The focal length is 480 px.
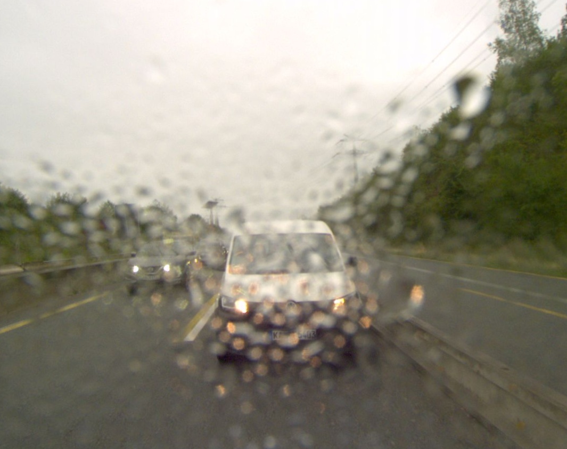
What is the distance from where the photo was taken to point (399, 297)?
40.5 ft

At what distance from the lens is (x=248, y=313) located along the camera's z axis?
5444 millimetres

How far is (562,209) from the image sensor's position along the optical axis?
2162 cm

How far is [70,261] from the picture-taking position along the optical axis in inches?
2275

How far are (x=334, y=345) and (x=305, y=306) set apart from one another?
554 mm

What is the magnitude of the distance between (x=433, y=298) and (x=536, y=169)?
14.8 metres

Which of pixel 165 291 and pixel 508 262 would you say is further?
pixel 508 262

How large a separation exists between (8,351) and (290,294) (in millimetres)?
5007

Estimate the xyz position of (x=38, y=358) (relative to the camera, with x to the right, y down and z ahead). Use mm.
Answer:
(-3663, 1987, 7035)

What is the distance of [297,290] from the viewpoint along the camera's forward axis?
583cm

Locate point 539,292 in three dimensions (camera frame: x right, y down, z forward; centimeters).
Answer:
(651, 175, 1248)

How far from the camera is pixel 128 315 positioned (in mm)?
10806

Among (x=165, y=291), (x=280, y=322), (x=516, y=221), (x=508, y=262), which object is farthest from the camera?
(x=516, y=221)

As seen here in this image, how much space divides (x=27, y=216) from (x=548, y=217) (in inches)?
2568

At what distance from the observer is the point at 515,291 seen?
42.7 feet

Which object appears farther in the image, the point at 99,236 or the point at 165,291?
the point at 99,236

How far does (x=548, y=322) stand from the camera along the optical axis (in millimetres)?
8640

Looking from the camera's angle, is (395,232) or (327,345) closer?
(327,345)

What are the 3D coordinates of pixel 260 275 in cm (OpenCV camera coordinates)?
(-38, 81, 755)

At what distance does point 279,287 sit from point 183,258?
9.43 meters

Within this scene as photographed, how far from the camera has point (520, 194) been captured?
24.5m

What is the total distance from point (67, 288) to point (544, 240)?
67.0ft

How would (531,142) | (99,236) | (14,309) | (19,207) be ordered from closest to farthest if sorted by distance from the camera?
(14,309)
(531,142)
(19,207)
(99,236)
